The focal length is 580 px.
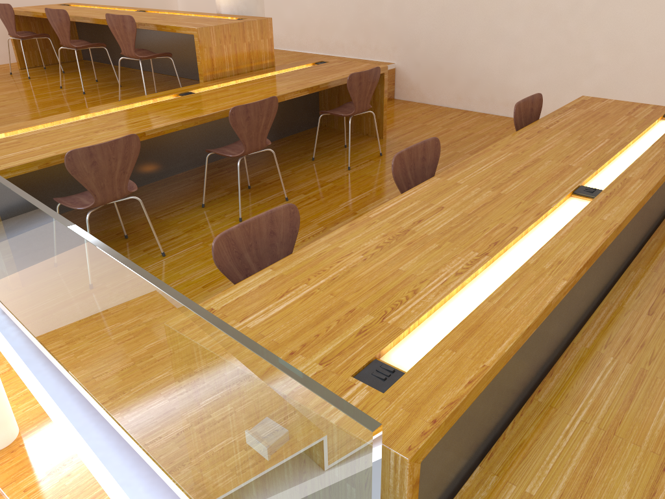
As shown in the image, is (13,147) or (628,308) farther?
(13,147)

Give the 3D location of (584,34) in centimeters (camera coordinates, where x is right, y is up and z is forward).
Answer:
(212, 181, 484)

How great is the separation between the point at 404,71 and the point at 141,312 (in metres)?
5.17

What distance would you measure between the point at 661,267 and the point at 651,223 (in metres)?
0.31

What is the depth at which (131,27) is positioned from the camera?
4.28 m

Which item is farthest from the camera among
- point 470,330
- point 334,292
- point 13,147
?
point 13,147

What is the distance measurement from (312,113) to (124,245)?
8.34ft

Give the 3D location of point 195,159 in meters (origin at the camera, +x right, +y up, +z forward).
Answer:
(-1.04, 0.69, 4.39)

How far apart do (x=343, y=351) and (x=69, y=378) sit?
1.43m

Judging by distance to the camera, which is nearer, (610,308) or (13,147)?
(610,308)

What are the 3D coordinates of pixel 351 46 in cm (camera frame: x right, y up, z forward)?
(21, 226, 640)

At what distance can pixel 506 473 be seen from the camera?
1454 mm

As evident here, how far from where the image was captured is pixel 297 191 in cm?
394

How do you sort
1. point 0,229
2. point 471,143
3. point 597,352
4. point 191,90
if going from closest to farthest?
point 597,352 < point 0,229 < point 191,90 < point 471,143

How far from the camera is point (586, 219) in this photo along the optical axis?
2045 millimetres

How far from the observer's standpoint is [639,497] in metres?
1.39

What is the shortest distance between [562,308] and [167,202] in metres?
2.78

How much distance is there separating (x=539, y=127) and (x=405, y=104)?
3.11 meters

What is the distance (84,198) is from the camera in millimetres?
2931

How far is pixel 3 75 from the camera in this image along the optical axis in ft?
19.6

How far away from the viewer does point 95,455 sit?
2246mm

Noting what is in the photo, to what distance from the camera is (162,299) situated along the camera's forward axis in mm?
1376

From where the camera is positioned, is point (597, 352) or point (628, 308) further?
point (628, 308)
